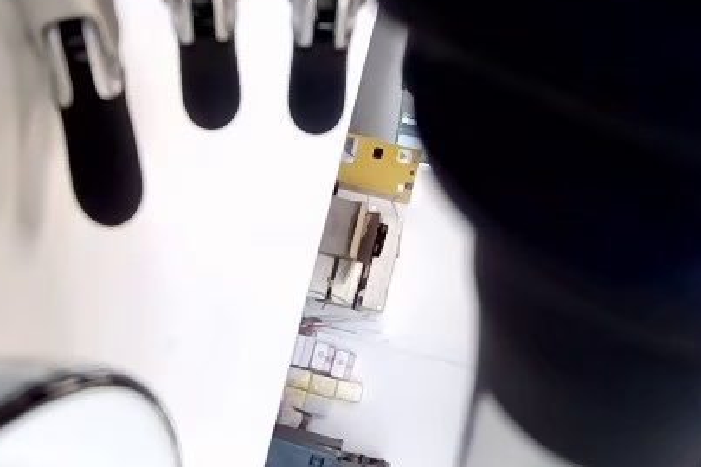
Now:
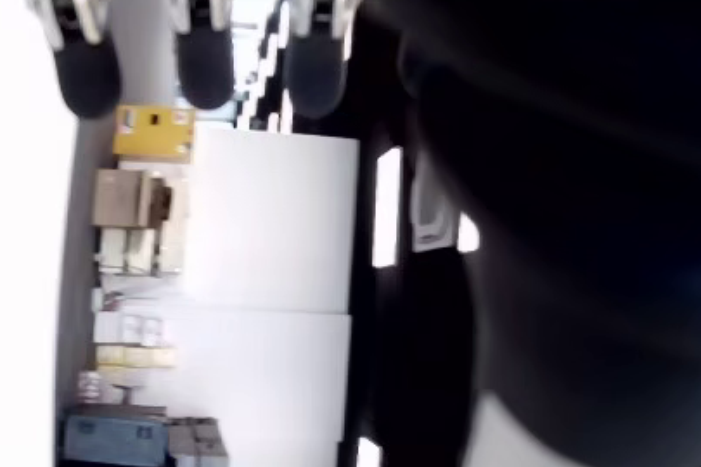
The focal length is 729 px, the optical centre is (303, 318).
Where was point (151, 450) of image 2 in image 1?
out of view
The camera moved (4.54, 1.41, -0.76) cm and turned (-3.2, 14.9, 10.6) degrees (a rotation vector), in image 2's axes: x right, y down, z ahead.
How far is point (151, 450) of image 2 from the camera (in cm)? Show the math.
In image 1: out of view, so can't triangulate
Depth: about 396.9 cm
